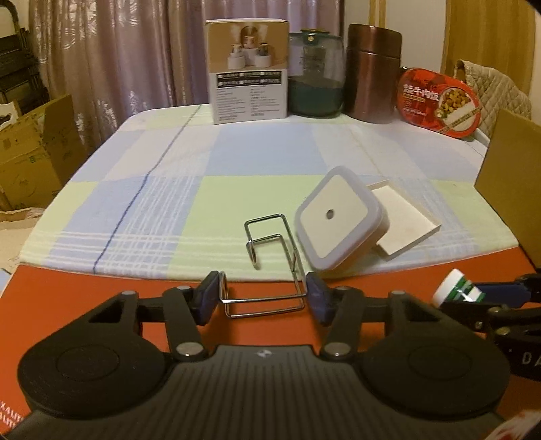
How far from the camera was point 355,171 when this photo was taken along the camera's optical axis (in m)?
0.294

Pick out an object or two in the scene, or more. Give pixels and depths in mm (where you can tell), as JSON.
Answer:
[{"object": "copper canister", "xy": [372, 74], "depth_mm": 382}, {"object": "red food pack", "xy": [440, 102], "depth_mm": 397}, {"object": "plaid cloth", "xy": [203, 169], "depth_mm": 297}, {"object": "bent wire hook", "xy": [294, 254]}, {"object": "white square night light", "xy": [340, 223], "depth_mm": 165}, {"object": "printed carton", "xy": [249, 71], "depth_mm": 361}]

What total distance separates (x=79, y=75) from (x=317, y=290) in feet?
5.393

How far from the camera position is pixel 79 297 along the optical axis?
0.524ft

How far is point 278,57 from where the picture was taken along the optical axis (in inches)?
13.98

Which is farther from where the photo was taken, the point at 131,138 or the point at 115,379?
the point at 131,138

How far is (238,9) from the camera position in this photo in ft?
3.068

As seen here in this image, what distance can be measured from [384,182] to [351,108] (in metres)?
0.243

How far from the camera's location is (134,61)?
3.402ft

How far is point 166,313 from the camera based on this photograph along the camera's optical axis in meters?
0.080

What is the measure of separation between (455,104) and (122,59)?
1.449m

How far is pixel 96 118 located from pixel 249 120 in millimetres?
1335

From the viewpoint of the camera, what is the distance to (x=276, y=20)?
315 mm

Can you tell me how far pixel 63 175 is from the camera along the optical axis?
0.725 metres

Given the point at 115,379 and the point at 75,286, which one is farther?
the point at 75,286

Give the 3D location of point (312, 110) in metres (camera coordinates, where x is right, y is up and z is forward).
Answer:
(0.084, 0.191, 0.425)

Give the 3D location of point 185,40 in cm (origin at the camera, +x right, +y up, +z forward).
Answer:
(-38.4, 84.7, 96.8)
